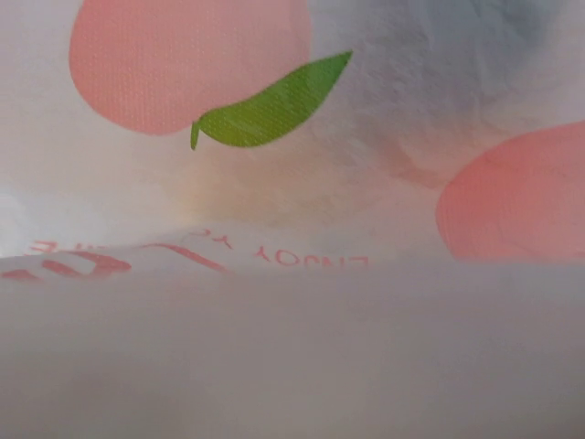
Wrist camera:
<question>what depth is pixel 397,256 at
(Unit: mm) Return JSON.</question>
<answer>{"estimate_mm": 179}</answer>
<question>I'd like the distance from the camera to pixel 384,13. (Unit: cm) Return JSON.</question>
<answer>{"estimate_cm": 15.4}</answer>
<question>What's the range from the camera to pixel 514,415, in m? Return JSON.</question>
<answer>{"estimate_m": 0.069}</answer>
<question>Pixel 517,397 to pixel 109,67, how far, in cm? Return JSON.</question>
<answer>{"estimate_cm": 20.2}</answer>
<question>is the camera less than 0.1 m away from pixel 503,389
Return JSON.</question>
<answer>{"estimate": true}</answer>
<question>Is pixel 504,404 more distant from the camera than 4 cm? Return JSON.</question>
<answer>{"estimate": true}</answer>
